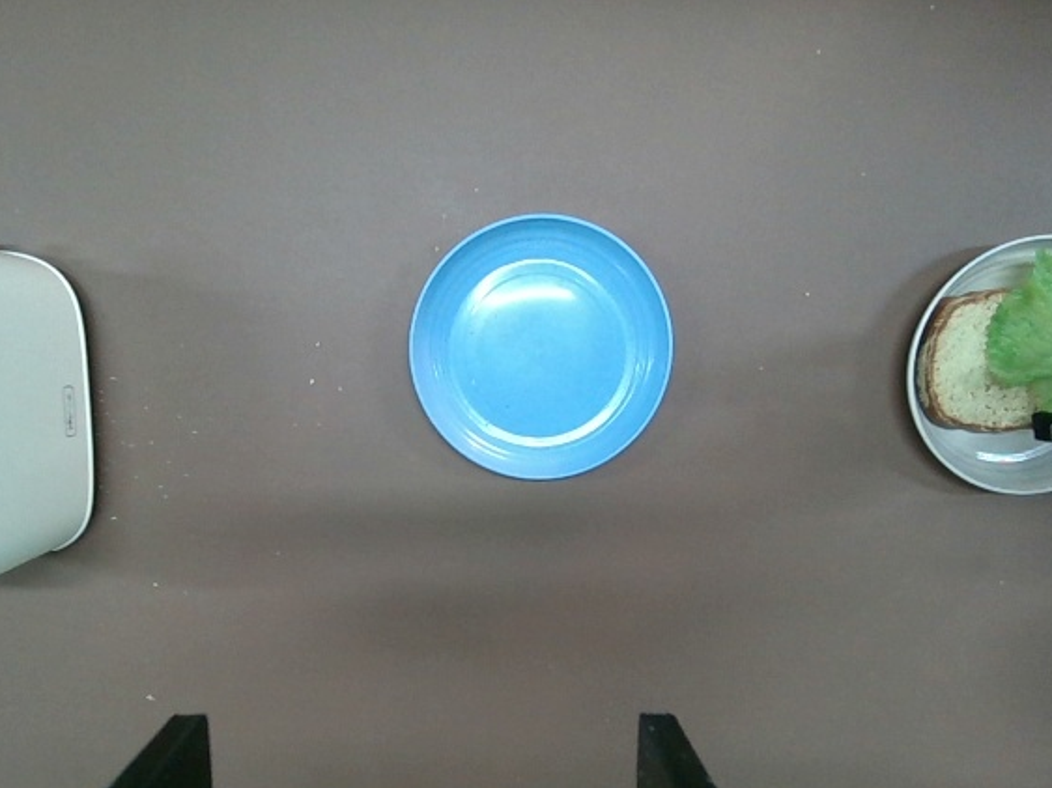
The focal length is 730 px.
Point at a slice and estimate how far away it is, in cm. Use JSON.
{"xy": [963, 398], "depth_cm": 55.8}
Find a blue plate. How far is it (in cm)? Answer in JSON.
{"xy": [539, 335], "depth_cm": 56.4}
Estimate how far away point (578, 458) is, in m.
0.571
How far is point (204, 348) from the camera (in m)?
0.571
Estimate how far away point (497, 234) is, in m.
0.542
